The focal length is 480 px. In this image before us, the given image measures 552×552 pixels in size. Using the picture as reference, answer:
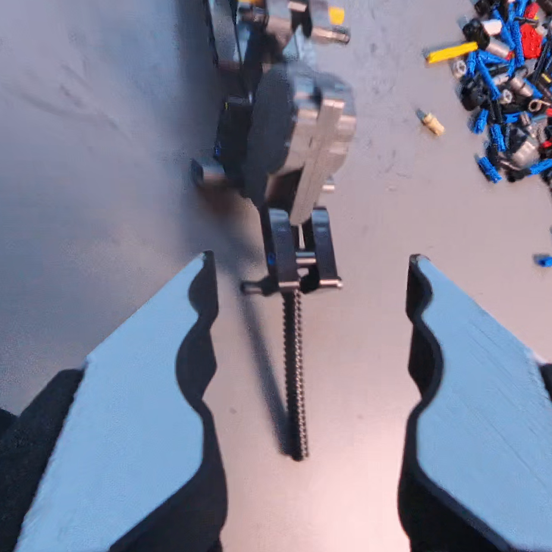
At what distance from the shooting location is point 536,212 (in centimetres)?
27.2

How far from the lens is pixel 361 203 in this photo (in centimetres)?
22.0

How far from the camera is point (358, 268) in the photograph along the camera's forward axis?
21.3 cm

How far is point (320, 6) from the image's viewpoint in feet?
0.55

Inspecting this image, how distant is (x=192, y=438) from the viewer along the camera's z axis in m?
0.08

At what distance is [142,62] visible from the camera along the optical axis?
18.6 centimetres

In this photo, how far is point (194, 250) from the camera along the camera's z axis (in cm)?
18.3
